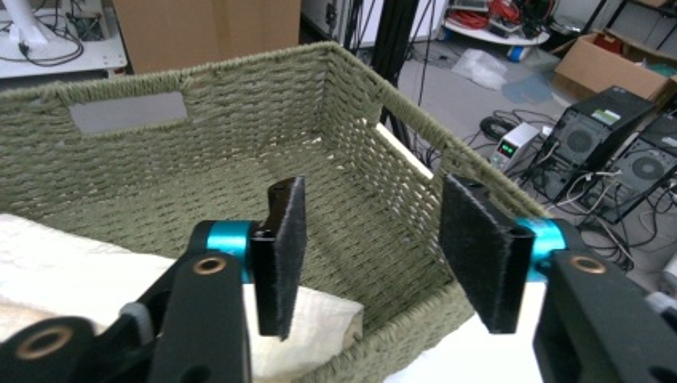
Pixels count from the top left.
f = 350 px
less depth (the spot at <521, 171> vs the cloth located at <88, 280>): the cloth located at <88, 280>
the spot at <128, 131> distance to camera: 11 inches
camera range to the spot at <296, 166>: 14 inches
sensor-to-spot at <673, 192> distance: 59 inches
